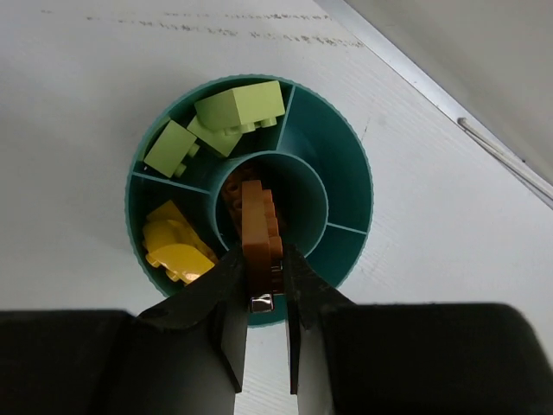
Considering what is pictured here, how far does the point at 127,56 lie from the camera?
0.824 ft

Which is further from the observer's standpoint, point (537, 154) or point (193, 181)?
point (537, 154)

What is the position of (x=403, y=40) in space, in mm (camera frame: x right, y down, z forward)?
(120, -167, 325)

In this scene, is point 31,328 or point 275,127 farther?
point 275,127

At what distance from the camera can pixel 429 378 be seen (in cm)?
3.0

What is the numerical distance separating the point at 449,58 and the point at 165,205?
0.306 m

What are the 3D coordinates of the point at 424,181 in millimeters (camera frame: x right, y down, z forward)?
(149, -32, 344)

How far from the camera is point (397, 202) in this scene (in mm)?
337

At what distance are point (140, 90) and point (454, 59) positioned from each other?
29.5cm

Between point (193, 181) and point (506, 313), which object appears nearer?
point (506, 313)

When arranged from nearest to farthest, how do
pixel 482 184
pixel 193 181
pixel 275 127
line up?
pixel 275 127 → pixel 193 181 → pixel 482 184

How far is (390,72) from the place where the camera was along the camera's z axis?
1.038 ft

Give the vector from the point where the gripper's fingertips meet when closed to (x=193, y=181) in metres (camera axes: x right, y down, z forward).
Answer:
(-0.051, -0.037, 0.073)

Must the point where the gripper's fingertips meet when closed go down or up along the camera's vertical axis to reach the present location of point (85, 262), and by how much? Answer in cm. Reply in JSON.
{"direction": "down", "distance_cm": 2.3}

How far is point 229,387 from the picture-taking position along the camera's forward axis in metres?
0.076

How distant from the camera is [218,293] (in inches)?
3.49

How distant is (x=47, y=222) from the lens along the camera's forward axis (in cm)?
24.9

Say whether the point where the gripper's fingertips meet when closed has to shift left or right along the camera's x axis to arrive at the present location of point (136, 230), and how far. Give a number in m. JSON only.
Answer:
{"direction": "left", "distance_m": 0.074}

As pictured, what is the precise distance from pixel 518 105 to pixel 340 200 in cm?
25.9

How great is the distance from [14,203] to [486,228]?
0.447 m

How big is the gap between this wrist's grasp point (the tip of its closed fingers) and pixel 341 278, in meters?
0.089

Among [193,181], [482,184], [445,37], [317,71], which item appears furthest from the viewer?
[482,184]

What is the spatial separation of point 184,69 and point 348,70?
14.4cm

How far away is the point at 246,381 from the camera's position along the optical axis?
1.028 ft

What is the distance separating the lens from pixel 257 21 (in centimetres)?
27.6

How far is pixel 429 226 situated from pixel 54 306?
34.8cm

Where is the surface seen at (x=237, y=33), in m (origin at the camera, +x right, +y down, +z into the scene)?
(-0.034, -0.145, 0.272)
